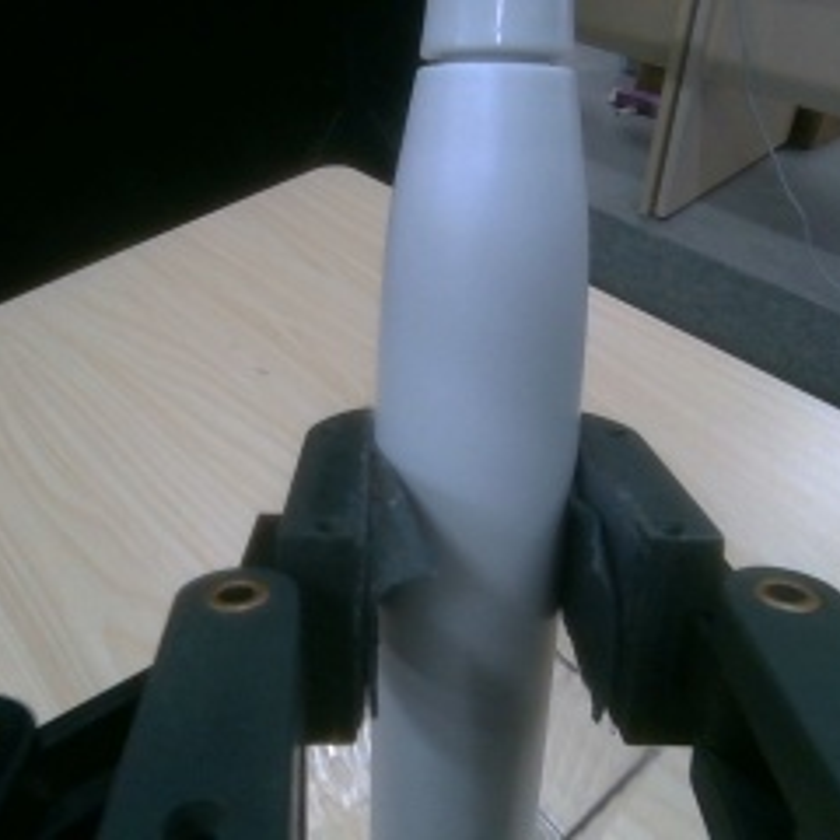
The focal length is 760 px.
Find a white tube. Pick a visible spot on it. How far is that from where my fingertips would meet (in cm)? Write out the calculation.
Where the fingertips would meet: at (454, 464), depth ≈ 11.2 cm
White tube: at (484, 246), depth ≈ 8.0 cm
Ahead = object depth - fingertip depth = 8.0 - 11.2 = -3.2 cm
Right of the fingertips ≈ 0.1 cm
Down from the fingertips ≈ -2.5 cm
Straight-line distance = √(ahead² + right² + down²) = √((-3.2)² + 0.1² + (-2.5)²) = 4.1 cm
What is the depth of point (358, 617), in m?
0.07
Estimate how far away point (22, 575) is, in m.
0.35
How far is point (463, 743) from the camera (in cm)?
9.5
